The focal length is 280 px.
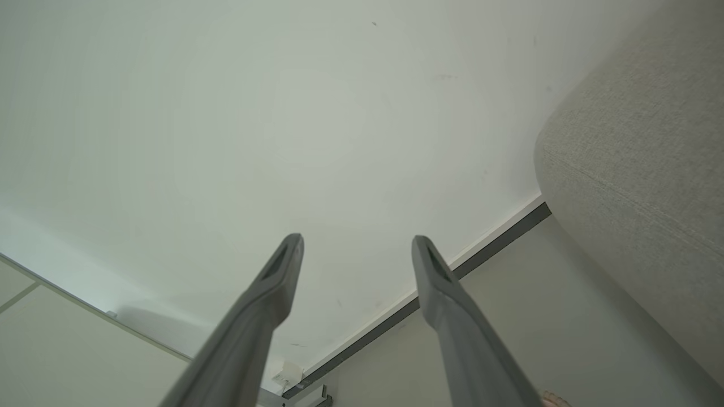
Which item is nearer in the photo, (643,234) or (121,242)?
(643,234)

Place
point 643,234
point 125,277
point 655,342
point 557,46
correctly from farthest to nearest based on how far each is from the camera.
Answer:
1. point 125,277
2. point 557,46
3. point 655,342
4. point 643,234

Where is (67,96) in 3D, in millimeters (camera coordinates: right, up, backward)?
(-653, 285, -575)

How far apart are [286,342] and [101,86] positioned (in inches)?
34.49

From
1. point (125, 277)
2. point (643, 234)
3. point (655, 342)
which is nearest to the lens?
point (643, 234)

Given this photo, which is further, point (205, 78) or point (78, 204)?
point (78, 204)

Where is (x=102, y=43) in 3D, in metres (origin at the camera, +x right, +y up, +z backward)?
(-0.520, 0.366, -0.521)

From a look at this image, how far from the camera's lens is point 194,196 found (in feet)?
2.283

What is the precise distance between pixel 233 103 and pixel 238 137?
0.237 feet

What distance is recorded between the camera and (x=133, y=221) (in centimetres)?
74.4

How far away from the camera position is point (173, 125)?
1.984 ft

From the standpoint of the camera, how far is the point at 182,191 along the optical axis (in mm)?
690

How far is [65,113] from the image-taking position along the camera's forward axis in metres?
0.595

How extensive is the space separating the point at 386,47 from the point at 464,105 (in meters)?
0.191

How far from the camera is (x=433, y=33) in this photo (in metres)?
0.500

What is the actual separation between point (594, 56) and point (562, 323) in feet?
1.687

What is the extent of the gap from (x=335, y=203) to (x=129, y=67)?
512 mm

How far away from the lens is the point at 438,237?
72.8 centimetres

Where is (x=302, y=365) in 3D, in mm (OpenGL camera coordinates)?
(-224, -535, -1049)

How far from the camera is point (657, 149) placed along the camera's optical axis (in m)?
0.208

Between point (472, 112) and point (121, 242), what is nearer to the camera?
point (472, 112)

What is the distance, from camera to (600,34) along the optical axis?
0.483 meters

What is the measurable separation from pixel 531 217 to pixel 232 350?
76.8cm
